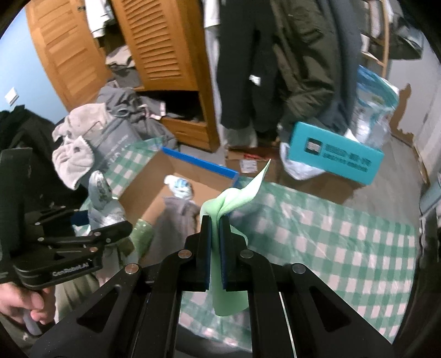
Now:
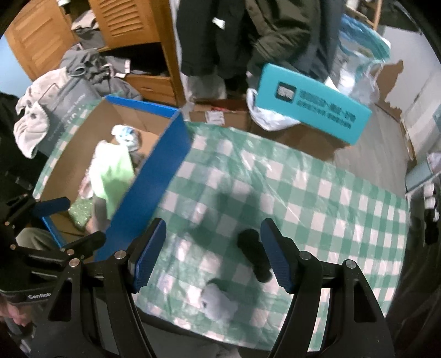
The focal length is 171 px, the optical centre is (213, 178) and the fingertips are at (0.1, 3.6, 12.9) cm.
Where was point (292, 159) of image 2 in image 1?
[320, 207]
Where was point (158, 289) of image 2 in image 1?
[213, 315]
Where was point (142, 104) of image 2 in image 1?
[198, 160]
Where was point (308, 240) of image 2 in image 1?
[332, 270]
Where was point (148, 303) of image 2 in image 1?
[202, 327]
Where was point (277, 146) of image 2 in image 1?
[309, 197]
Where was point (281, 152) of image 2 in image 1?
[312, 202]
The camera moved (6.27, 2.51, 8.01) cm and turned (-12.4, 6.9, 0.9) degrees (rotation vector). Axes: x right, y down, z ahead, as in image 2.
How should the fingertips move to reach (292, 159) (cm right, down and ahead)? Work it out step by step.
Same point in image 1: (320, 207)
Lens distortion: too large to triangulate
Depth by eye: about 31.9 cm
Right of the camera: about 15.9 cm
Down from the camera: about -3.7 cm
From the fingertips = (right, down, depth) - fingertips = (15.9, -3.7, 31.9) - (0.1, 3.6, 12.9) = (15.8, -7.3, 19.0) cm
Between the fingers? no
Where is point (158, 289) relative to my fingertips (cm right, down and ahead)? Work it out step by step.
Same point in image 1: (213, 315)
Lens distortion: too large to triangulate
Depth by eye: about 23.8 cm
Right of the camera: about -9.5 cm
Down from the camera: about 19.3 cm
From the fingertips = (right, down, depth) - fingertips = (-9.5, 19.3, 23.8) - (0.1, 3.6, 12.9) = (-9.6, 15.7, 10.9) cm
Between the fingers? no
